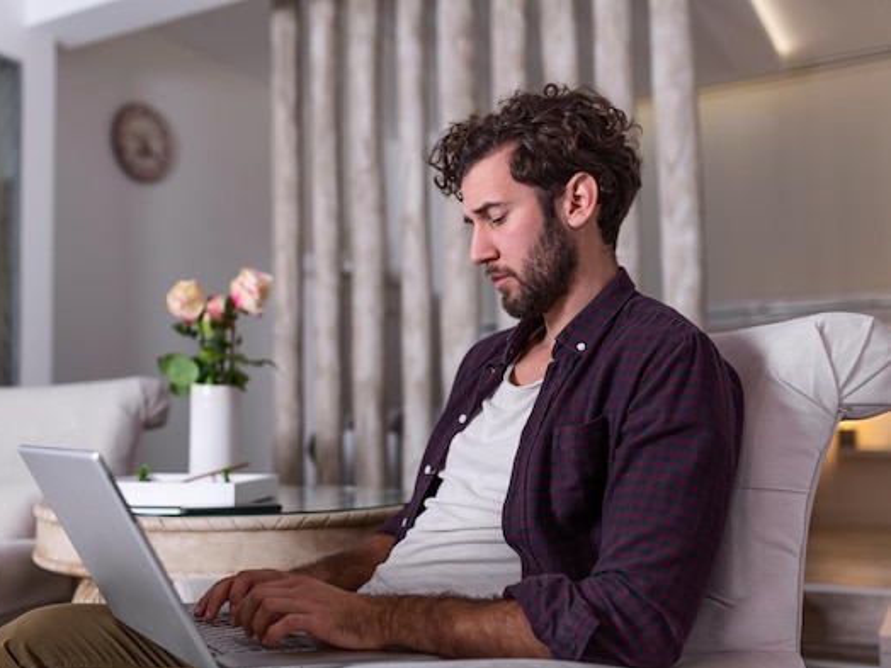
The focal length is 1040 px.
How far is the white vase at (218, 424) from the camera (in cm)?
240.2
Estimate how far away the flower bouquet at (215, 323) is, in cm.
246.9
